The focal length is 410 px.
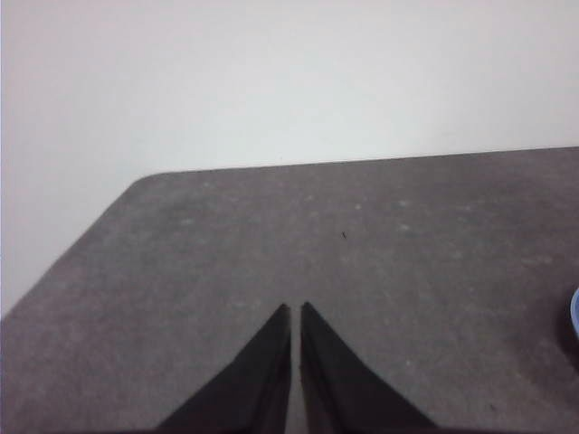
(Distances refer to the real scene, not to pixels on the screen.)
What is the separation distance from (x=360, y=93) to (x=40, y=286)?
0.543 metres

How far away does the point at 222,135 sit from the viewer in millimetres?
728

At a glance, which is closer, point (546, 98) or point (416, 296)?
point (416, 296)

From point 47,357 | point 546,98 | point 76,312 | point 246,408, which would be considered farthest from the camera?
point 546,98

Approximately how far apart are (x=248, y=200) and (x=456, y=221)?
0.298 m

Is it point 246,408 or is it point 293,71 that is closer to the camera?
point 246,408

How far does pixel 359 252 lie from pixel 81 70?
1.799 ft

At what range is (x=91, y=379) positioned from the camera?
0.325 metres

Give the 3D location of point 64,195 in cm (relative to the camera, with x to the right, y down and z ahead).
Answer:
(-42.8, -4.1, 76.4)

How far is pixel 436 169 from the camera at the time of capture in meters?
0.694

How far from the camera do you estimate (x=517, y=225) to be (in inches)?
19.86

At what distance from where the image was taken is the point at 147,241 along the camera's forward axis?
52.6 cm

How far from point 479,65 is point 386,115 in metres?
0.166

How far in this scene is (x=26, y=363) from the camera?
0.345m

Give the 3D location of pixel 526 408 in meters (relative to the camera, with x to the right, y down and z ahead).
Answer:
(0.155, 0.129, 0.278)

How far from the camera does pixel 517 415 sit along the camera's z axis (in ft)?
0.896

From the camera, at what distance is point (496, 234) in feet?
1.599
